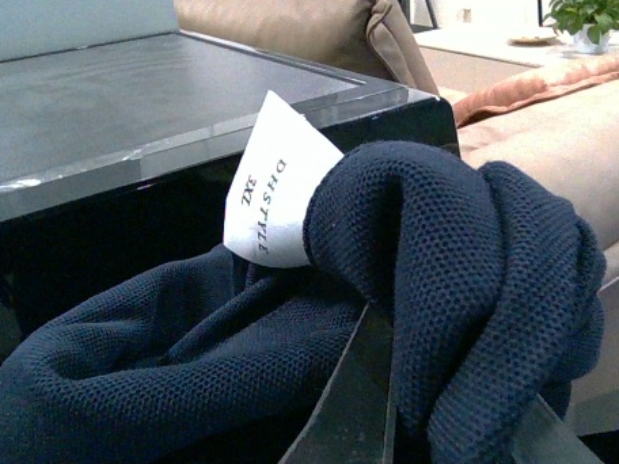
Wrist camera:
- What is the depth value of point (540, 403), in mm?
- About 66 mm from the camera.
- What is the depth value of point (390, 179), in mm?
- About 75 mm from the camera.
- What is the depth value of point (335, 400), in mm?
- About 68 mm from the camera.
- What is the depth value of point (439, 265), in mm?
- About 66 mm from the camera.
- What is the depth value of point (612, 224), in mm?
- About 538 mm from the camera.
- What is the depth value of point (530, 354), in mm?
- About 62 mm from the camera.
